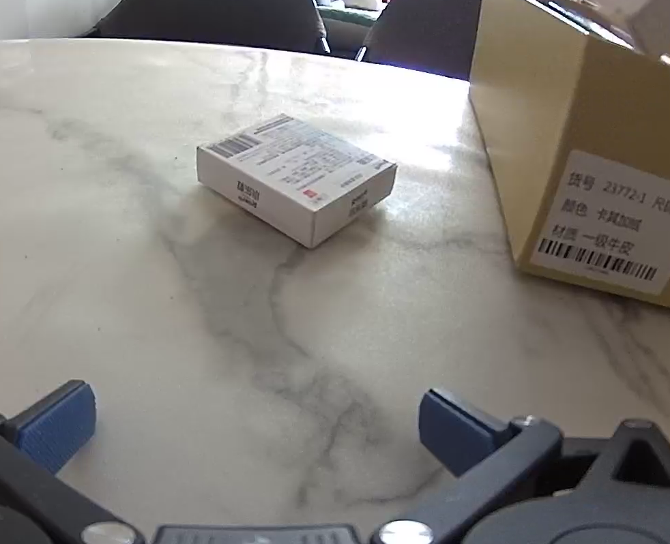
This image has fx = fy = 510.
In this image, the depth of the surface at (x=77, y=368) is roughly 16 centimeters.
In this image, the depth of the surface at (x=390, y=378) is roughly 18 centimeters.
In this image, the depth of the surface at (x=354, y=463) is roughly 15 centimeters.
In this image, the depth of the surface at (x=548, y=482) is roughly 9 centimeters.
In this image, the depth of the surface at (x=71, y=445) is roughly 12 centimeters.
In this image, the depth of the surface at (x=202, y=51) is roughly 46 centimeters.
